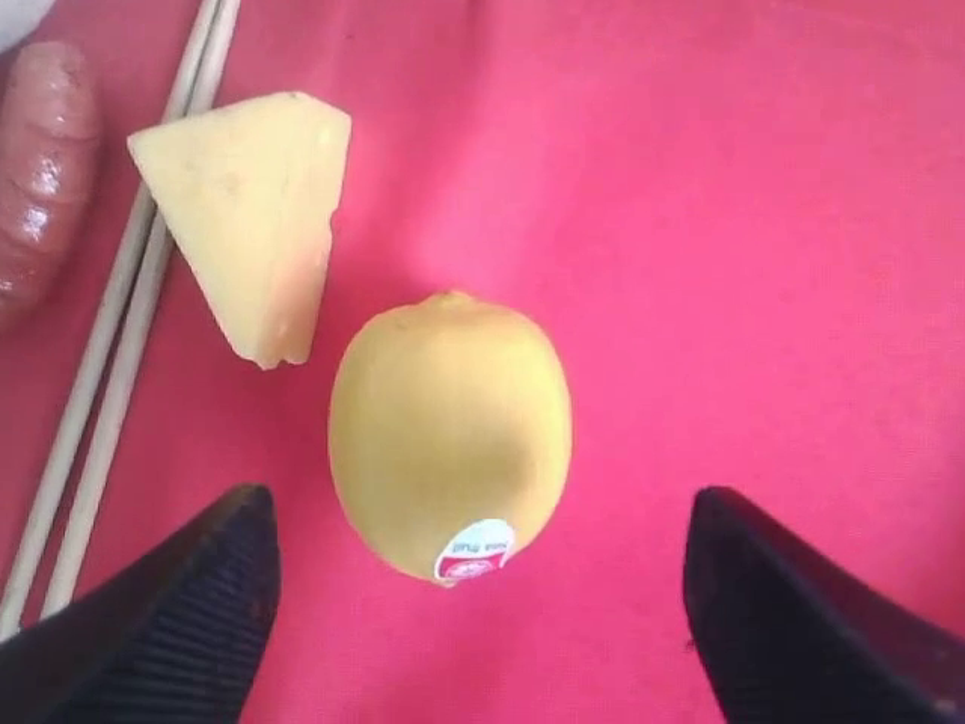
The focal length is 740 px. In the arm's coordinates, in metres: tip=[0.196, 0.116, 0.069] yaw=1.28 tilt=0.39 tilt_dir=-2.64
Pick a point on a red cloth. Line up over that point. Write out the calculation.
Red cloth: at (712, 187)
Where the gripper would land: (522, 473)
Error right in the image ≈ 0.036 m
Error up in the image ≈ 0.063 m
Image right, in the arm's axes = (cos(yaw), sin(yaw)) = (cos(1.28), sin(1.28)) = (0.287, 0.958)
Image up, in the arm's axes = (-sin(yaw), cos(yaw)) = (-0.958, 0.287)
Move = error right × image right + error up × image up = 0.036 × (0.287, 0.958) + 0.063 × (-0.958, 0.287) = (-0.050, 0.053) m
Goal = tip + move = (0.196, 0.116) + (-0.050, 0.053) = (0.146, 0.169) m
Distance to move = √((-0.050)² + 0.053²) = 0.073 m
Lined up to begin with (within 0.02 m)? 0.073 ≥ 0.02, so no
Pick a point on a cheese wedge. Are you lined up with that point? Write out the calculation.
Cheese wedge: at (243, 177)
Where the gripper would land: (522, 473)
Error right in the image ≈ -0.077 m
Error up in the image ≈ 0.063 m
Image right, in the arm's axes = (cos(yaw), sin(yaw)) = (cos(1.28), sin(1.28)) = (0.287, 0.958)
Image up, in the arm's axes = (-sin(yaw), cos(yaw)) = (-0.958, 0.287)
Move = error right × image right + error up × image up = -0.077 × (0.287, 0.958) + 0.063 × (-0.958, 0.287) = (-0.082, -0.056) m
Goal = tip + move = (0.196, 0.116) + (-0.082, -0.056) = (0.114, 0.060) m
Distance to move = √((-0.082)² + (-0.056)²) = 0.099 m
Lined up (within 0.02 m)? 0.099 ≥ 0.02, so no
